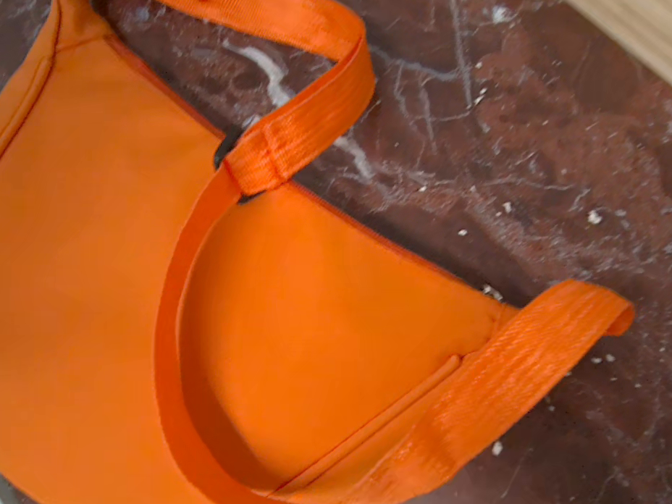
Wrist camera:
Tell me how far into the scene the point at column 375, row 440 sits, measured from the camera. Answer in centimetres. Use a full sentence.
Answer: The range from the camera to the point at column 375, row 440 is 18.5cm.
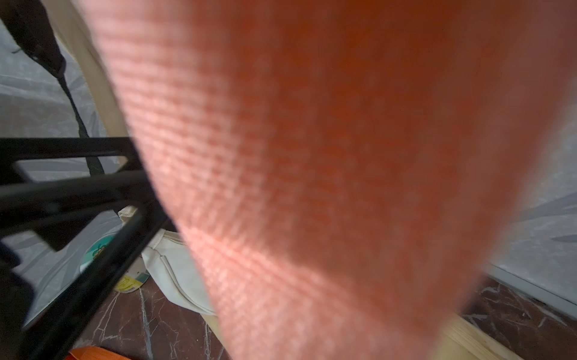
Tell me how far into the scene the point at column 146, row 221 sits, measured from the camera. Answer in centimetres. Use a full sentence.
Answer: The range from the camera to the point at column 146, row 221 is 7.5cm.
